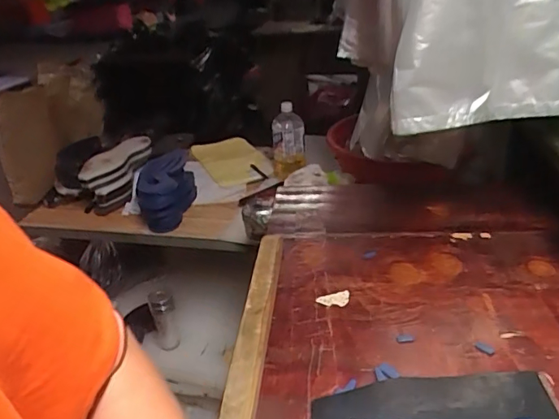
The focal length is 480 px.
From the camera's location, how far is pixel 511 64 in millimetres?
656

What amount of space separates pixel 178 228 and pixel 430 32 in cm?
80.9

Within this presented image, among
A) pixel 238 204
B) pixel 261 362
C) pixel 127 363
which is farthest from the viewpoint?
pixel 238 204

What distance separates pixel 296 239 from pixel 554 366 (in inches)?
16.00

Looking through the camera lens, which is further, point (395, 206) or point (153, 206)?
point (153, 206)

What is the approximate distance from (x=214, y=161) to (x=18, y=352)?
1.327 metres

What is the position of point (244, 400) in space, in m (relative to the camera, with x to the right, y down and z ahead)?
(-0.035, 0.195, 0.490)

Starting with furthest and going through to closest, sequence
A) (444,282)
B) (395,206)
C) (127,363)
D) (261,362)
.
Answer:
(395,206) → (444,282) → (261,362) → (127,363)

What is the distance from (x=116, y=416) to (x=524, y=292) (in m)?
0.535

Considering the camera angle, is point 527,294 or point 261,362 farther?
point 527,294

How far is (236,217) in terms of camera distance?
1.257 m

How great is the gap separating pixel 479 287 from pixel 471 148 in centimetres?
64.4

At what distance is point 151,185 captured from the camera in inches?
47.10

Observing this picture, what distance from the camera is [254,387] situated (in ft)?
1.658

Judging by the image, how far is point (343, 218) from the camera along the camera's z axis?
0.873m

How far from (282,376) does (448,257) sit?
1.076 ft

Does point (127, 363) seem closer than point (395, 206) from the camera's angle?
Yes

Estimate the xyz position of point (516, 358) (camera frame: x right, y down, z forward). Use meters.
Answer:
(0.267, 0.168, 0.542)

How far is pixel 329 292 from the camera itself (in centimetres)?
65.9

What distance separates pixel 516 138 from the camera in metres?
0.915

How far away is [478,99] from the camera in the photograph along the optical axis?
68.4 centimetres

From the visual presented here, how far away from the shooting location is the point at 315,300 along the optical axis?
25.72 inches

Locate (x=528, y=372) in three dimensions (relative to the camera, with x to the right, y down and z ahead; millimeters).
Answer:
(269, 176, 521)
